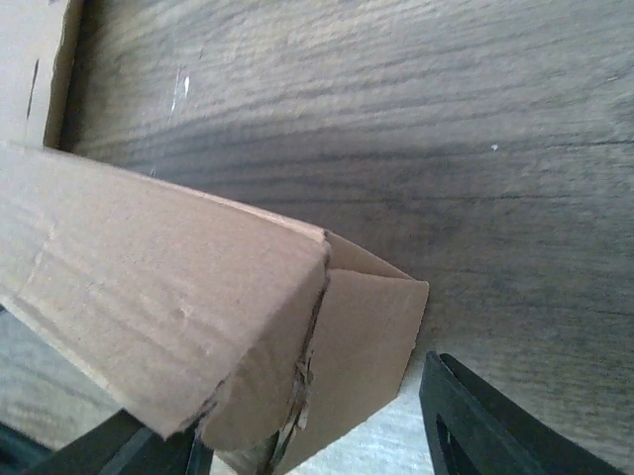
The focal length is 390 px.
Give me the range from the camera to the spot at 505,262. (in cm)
~15.1 centimeters

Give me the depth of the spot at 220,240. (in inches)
~3.5 inches

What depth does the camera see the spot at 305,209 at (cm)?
~20.1 centimeters

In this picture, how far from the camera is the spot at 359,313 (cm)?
~10.4 centimeters

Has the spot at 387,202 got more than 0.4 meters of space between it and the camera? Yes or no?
No

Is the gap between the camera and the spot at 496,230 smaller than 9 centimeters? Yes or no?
No

